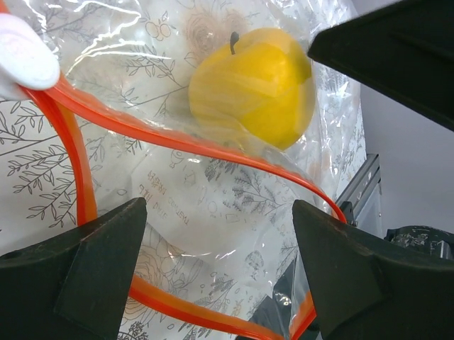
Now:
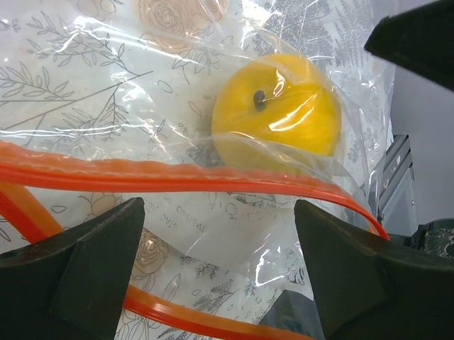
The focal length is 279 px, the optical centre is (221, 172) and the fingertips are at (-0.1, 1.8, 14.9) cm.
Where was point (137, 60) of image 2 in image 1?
[183, 75]
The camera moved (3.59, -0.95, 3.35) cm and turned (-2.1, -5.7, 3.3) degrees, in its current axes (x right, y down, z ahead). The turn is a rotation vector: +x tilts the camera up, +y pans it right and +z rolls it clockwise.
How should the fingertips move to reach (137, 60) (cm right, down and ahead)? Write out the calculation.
In image 1: (183, 75)
Lens distortion: small
Corrected for the turn = (183, 75) rotated by (2.1, 5.7, -3.3) degrees = (205, 66)
Shift in x = 205 - 137 = 68 px
Pixels from centre = 205 - 221 = -16 px
Depth = (focal length * move right - pixels from centre * move ahead) / shift = (279 * 3.59 - (-16) * 3.35) / 68 = (1001.61 - (-53.6)) / 68 = 1055.21 / 68 = 15.5 cm
Right of the camera = (x - centre x) * depth / focal length = (137 - 221) * 15.5 / 279 = -4.7 cm
Down from the camera = (y - centre y) * depth / focal length = (60 - 172) * 15.5 / 279 = -6.2 cm
From the fingertips = (right, down, depth) - fingertips = (-4.7, -6.2, 15.5) - (-0.1, 1.8, 14.9) = (-4.6, -8.0, 0.6) cm
Is that point where the fingertips would close? no
